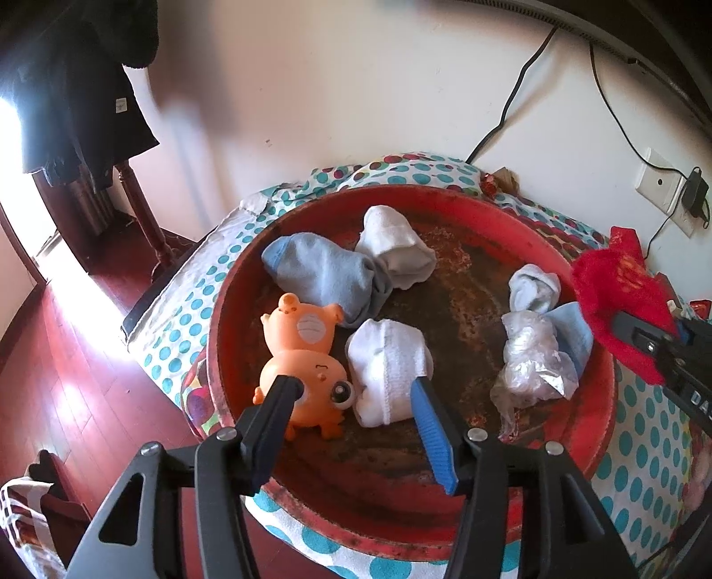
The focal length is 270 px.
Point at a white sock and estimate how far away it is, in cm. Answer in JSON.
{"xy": [389, 240], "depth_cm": 19.5}
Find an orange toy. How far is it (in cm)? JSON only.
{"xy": [327, 394], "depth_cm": 13.8}
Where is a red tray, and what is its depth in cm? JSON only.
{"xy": [364, 489], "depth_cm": 13.5}
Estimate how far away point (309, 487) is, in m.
0.126
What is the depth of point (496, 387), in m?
0.163
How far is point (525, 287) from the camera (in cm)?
19.2
